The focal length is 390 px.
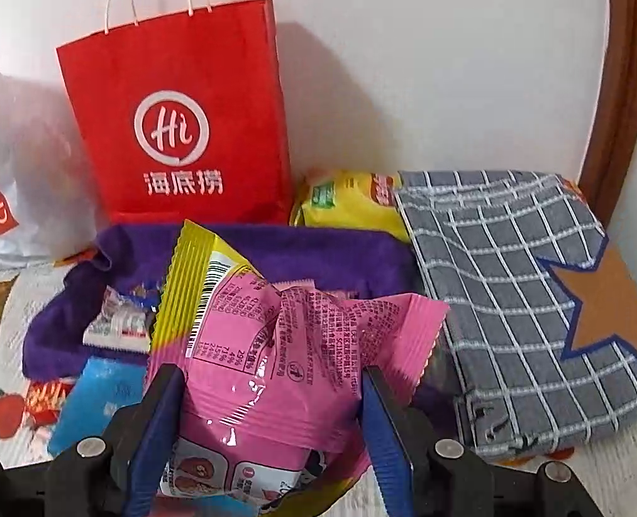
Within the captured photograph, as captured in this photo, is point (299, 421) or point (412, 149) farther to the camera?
point (412, 149)

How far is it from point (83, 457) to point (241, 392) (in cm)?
4.3

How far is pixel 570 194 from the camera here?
40.3 cm

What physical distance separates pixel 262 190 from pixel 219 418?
0.33 m

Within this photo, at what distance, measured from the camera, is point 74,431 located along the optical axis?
20.1 centimetres

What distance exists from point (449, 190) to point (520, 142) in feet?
0.53

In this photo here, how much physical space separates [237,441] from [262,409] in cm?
1.2

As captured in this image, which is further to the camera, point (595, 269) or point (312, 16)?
point (312, 16)

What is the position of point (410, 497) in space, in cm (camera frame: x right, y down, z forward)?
(1.9, 4.6, 6.4)

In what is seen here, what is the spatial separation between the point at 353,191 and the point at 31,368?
40.2cm

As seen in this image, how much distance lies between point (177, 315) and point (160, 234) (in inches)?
13.53

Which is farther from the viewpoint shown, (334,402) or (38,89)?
(38,89)

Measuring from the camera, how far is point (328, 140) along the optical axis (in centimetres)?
48.8

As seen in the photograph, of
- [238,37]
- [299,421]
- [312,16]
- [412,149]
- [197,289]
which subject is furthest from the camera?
[412,149]

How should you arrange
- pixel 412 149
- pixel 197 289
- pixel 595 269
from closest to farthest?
pixel 197 289
pixel 595 269
pixel 412 149

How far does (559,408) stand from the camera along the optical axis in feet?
0.82

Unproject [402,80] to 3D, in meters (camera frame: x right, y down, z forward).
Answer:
(0.109, -0.219, 0.437)

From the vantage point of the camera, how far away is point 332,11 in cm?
38.3

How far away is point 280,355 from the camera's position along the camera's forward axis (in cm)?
9.8

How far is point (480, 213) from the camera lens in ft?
1.40

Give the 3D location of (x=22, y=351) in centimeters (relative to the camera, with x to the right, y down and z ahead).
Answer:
(-28.9, 9.1, 29.3)

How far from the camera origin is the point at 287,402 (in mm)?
93

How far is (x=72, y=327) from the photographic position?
321 mm
